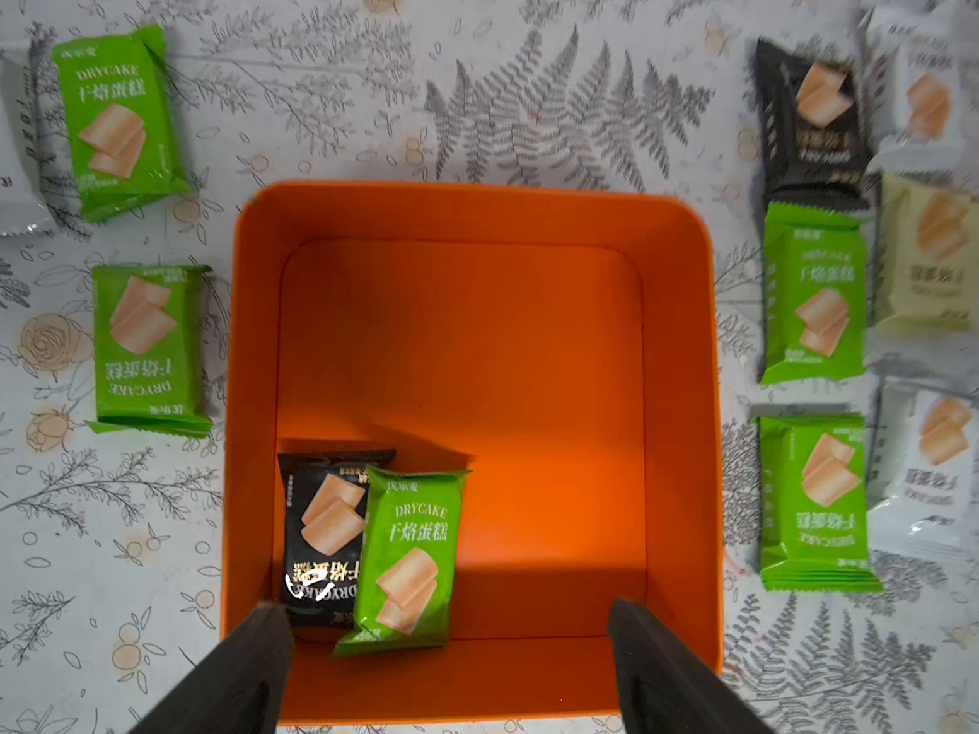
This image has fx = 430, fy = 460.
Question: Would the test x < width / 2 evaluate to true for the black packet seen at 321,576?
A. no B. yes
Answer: B

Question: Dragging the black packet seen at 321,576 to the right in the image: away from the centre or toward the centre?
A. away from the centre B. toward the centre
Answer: B

